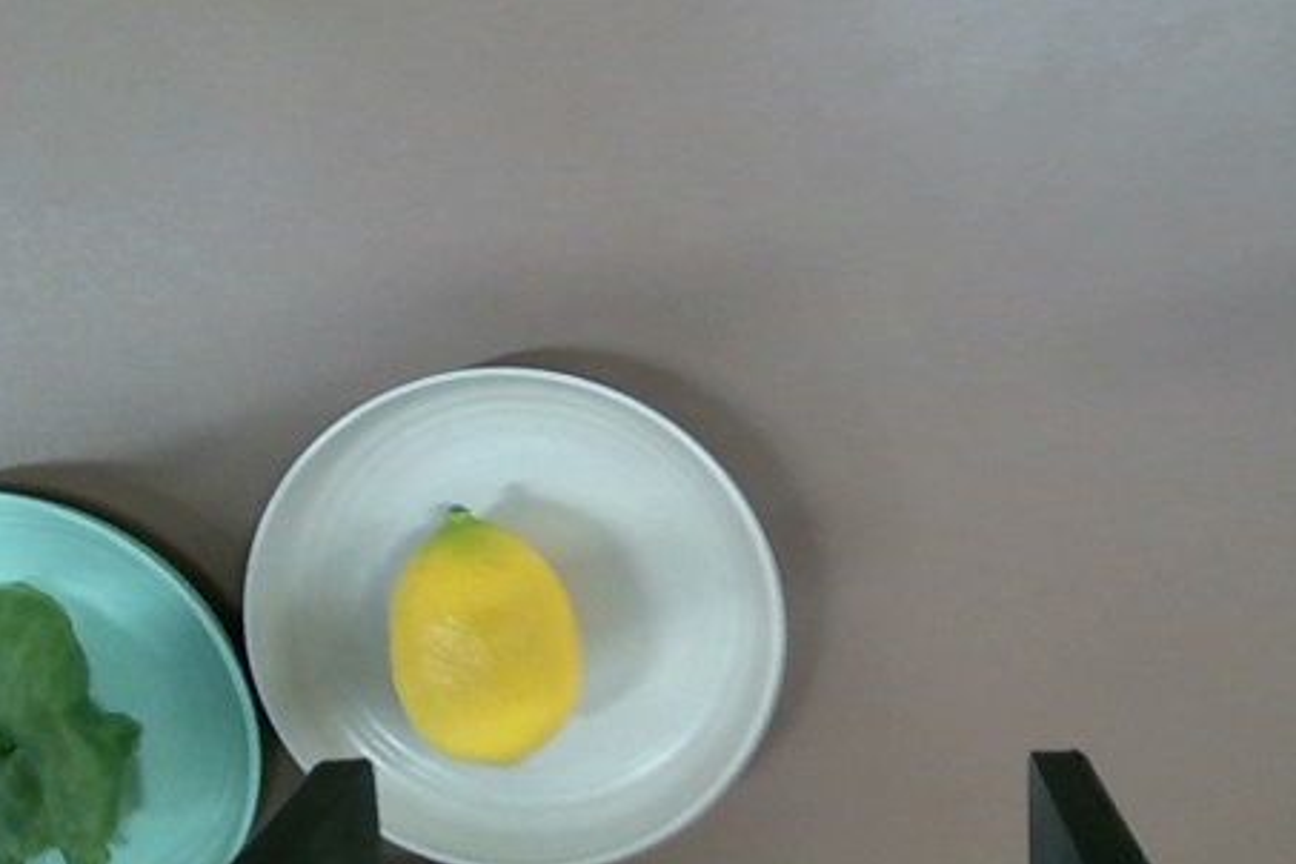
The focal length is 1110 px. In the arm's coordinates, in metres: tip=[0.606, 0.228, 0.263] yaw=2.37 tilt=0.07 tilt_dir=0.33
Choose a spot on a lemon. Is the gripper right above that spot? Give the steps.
Lemon: at (482, 619)
Going straight down, the gripper lands at: (764, 405)
Gap right in the image ≈ -0.095 m
Gap up in the image ≈ -0.060 m
Image right, in the arm's axes = (cos(yaw), sin(yaw)) = (cos(2.37), sin(2.37)) = (-0.717, 0.697)
Image up, in the arm's axes = (-sin(yaw), cos(yaw)) = (-0.697, -0.717)
Move = gap right * image right + gap up * image up = -0.095 * (-0.717, 0.697) + (-0.060) * (-0.697, -0.717) = (0.110, -0.023) m
New position = tip + move = (0.606, 0.228) + (0.110, -0.023) = (0.716, 0.205) m
Distance to move = sqrt(0.110^2 + (-0.023)^2) = 0.112 m
Lined up (within 0.02 m)? 0.112 >= 0.02, so no
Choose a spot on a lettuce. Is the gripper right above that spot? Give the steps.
Lettuce: at (32, 771)
Going straight down, the gripper lands at: (764, 405)
Gap right in the image ≈ -0.267 m
Gap up in the image ≈ -0.123 m
Image right, in the arm's axes = (cos(yaw), sin(yaw)) = (cos(2.37), sin(2.37)) = (-0.717, 0.697)
Image up, in the arm's axes = (-sin(yaw), cos(yaw)) = (-0.697, -0.717)
Move = gap right * image right + gap up * image up = -0.267 * (-0.717, 0.697) + (-0.123) * (-0.697, -0.717) = (0.277, -0.098) m
New position = tip + move = (0.606, 0.228) + (0.277, -0.098) = (0.883, 0.130) m
Distance to move = sqrt(0.277^2 + (-0.098)^2) = 0.294 m
Lined up (within 0.02 m)? 0.294 >= 0.02, so no
